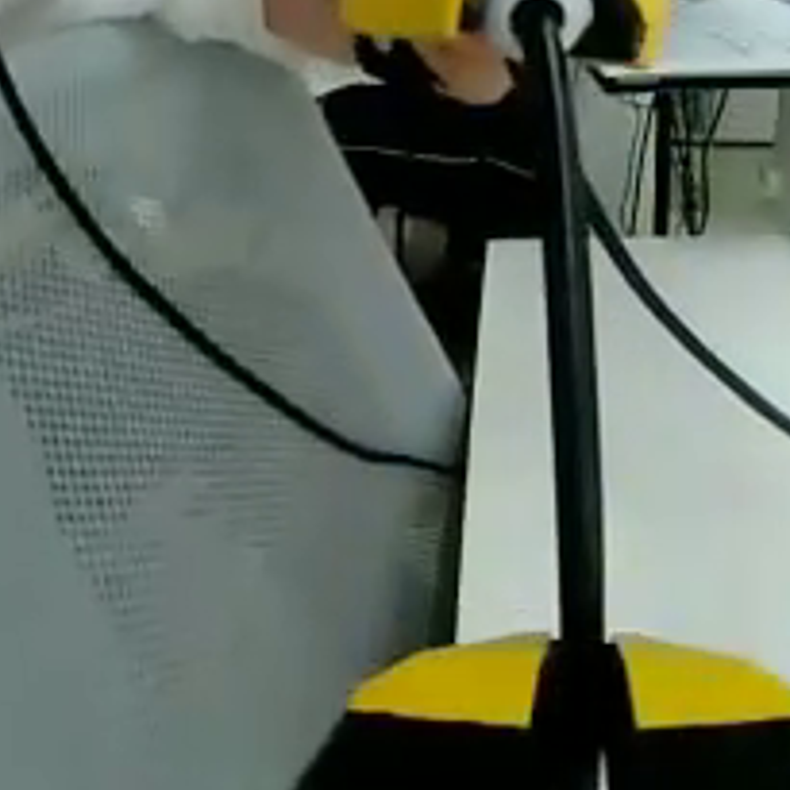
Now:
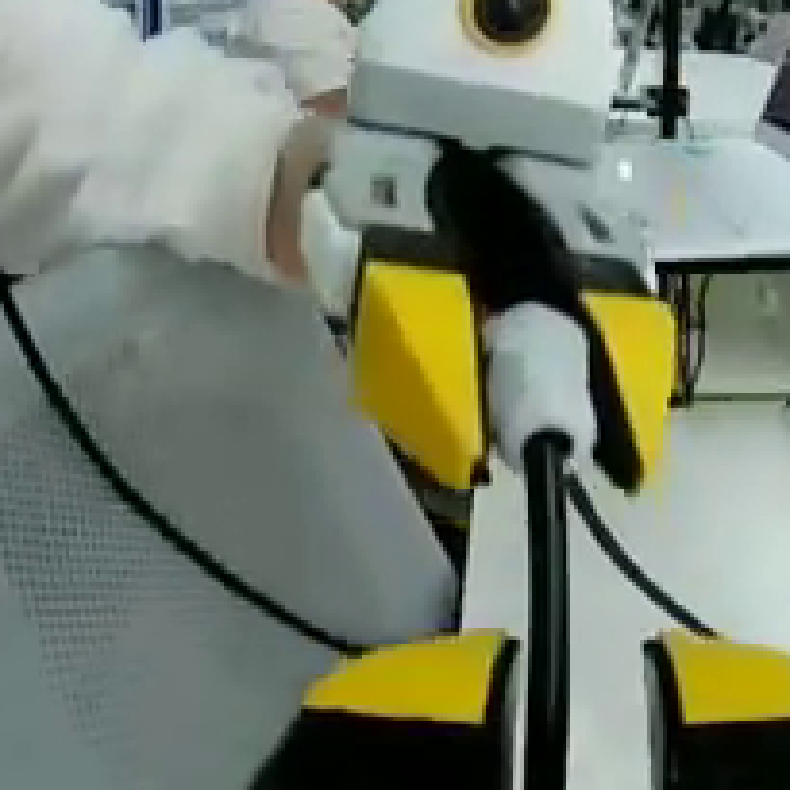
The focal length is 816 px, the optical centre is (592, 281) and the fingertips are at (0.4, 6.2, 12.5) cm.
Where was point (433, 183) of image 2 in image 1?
out of view
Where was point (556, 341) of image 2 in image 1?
out of view
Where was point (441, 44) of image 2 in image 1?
out of view
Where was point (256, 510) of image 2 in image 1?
[261, 311]
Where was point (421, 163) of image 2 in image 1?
out of view
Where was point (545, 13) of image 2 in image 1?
out of view
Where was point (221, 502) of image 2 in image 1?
[226, 301]
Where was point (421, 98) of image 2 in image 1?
out of view
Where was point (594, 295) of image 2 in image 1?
out of view
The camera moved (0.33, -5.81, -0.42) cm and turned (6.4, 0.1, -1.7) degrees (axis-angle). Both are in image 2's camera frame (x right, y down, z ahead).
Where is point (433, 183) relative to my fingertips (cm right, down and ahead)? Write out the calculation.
Match in image 1: out of view, so can't triangulate
Depth by eye ≈ 20.8 cm
Right of the camera = (x - centre x) · depth / focal length = (433 - 592) · 20.8 / 816 = -4.1 cm
Down from the camera = (y - centre y) · depth / focal length = (183 - 281) · 20.8 / 816 = -2.5 cm
From the fingertips = (right, down, depth) - fingertips = (-4.1, -2.5, 20.8) - (0.4, 6.2, 12.5) = (-4.5, -8.7, 8.3) cm
Is that point where the fingertips would close? no
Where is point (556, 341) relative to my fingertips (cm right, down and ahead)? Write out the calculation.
Match in image 1: out of view, so can't triangulate
Depth by eye ≈ 17.0 cm
Right of the camera = (x - centre x) · depth / focal length = (556 - 592) · 17.0 / 816 = -0.8 cm
Down from the camera = (y - centre y) · depth / focal length = (341 - 281) · 17.0 / 816 = 1.2 cm
From the fingertips = (right, down, depth) - fingertips = (-0.8, 1.2, 17.0) - (0.4, 6.2, 12.5) = (-1.2, -5.0, 4.5) cm
Is that point where the fingertips would close? no
